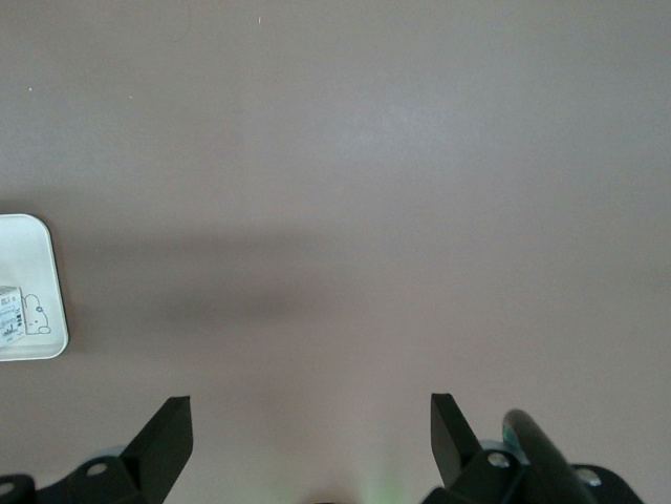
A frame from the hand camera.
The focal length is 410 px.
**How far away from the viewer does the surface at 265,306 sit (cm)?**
61.0

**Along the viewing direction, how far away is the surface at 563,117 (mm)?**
562

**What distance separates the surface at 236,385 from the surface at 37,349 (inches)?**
12.1

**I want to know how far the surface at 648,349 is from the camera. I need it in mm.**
632

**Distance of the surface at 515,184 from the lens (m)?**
0.580

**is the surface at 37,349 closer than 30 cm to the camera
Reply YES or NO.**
NO

